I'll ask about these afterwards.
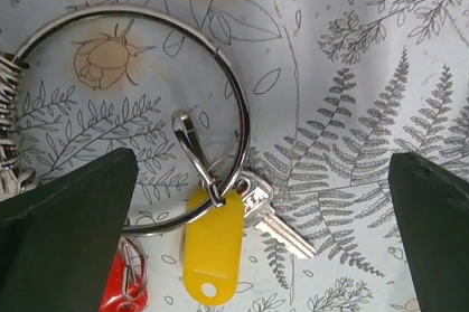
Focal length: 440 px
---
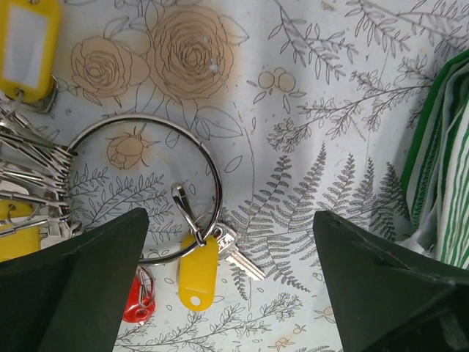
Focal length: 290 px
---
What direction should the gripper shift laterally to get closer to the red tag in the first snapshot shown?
left
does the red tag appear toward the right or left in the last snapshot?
left
